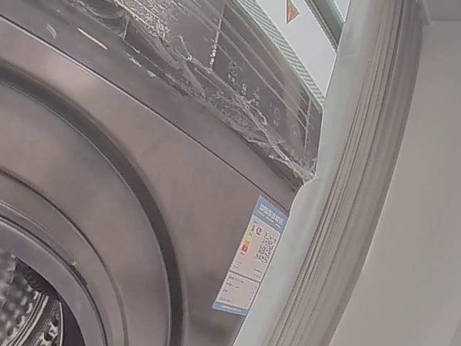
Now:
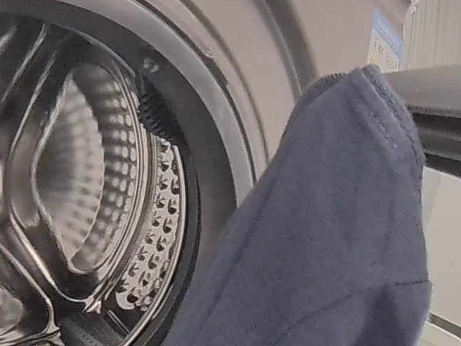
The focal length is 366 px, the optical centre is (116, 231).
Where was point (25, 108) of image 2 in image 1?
out of view
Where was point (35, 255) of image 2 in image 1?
out of view
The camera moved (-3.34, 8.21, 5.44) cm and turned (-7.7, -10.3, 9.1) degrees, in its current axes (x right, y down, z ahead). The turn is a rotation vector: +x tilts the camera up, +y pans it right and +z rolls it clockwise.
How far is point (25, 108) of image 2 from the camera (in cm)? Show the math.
Match in image 1: out of view, so can't triangulate
Depth by eye ~ 41.8 cm
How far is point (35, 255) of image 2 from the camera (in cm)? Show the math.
Match in image 1: out of view, so can't triangulate
Depth by eye ~ 48.4 cm
